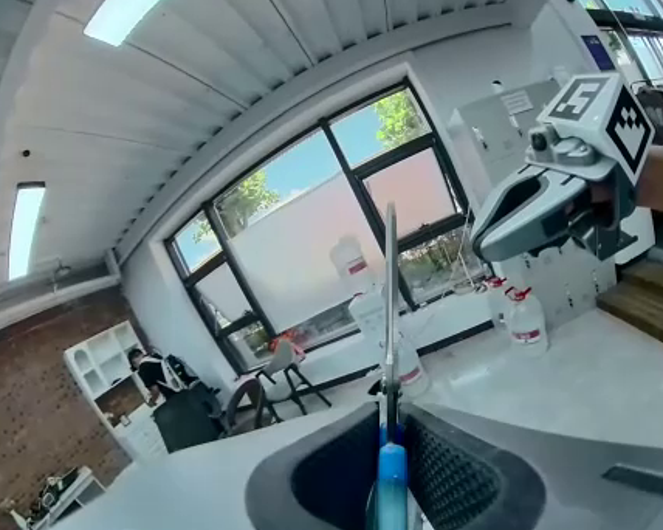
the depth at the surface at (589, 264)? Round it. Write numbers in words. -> one hundred twenty-nine centimetres
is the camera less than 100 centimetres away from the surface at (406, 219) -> no
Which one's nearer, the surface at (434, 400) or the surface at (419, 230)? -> the surface at (434, 400)
